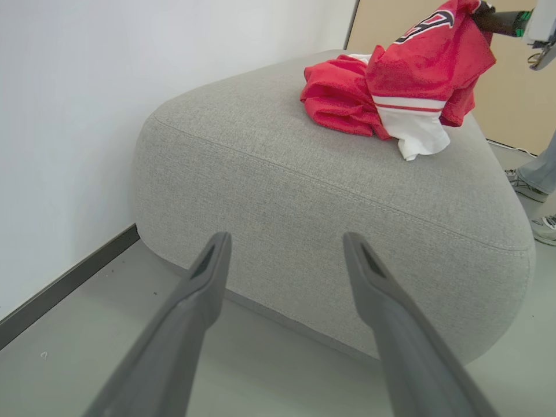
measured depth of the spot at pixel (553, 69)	127.5 centimetres
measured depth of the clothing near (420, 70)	26.8 centimetres
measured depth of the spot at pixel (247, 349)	47.2 centimetres
